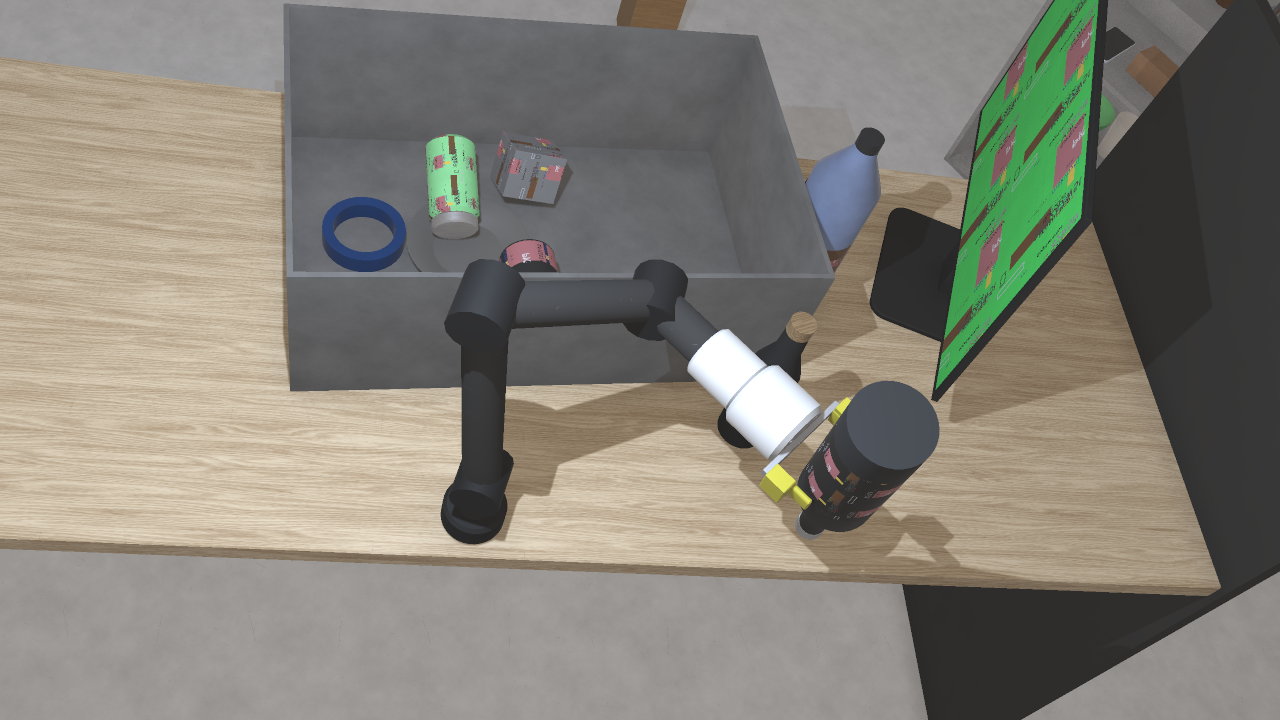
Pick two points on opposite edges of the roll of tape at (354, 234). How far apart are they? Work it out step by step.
Physical span ≈ 10.1 cm
Endpoints: (322, 234), (405, 234)
Span in pixels = 405 − 322 = 83 px
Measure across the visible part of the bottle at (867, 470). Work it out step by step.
Physical span ≈ 7.3 cm
Endpoints: (828, 433), (892, 494)
Span in pixels = √((892 − 828)² + (494 − 433)²) = 88 px
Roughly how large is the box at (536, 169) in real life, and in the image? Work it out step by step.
Physical span ≈ 8.9 cm
Endpoints: (494, 162), (561, 174)
Span in pixels = √((561 − 494)² + (174 − 162)²) = 68 px
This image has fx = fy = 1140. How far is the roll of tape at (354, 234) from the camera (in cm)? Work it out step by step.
Depth = focal length × physical span ÷ span in pixels = 1140 × 10.1 ÷ 83 = 138.7 cm
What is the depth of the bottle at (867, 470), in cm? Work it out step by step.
Depth = focal length × physical span ÷ span in pixels = 1140 × 7.3 ÷ 88 = 94.6 cm
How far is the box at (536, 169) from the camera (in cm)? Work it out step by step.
Depth = focal length × physical span ÷ span in pixels = 1140 × 8.9 ÷ 68 = 149.2 cm
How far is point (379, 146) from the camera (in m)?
1.541
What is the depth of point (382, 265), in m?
1.425
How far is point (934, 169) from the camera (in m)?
3.052
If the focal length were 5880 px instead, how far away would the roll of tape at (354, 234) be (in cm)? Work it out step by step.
Depth = focal length × physical span ÷ span in pixels = 5880 × 10.1 ÷ 83 = 715.5 cm
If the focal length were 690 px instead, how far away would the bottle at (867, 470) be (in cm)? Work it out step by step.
Depth = focal length × physical span ÷ span in pixels = 690 × 7.3 ÷ 88 = 57.2 cm
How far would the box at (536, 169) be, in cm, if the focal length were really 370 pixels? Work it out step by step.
Depth = focal length × physical span ÷ span in pixels = 370 × 8.9 ÷ 68 = 48.4 cm
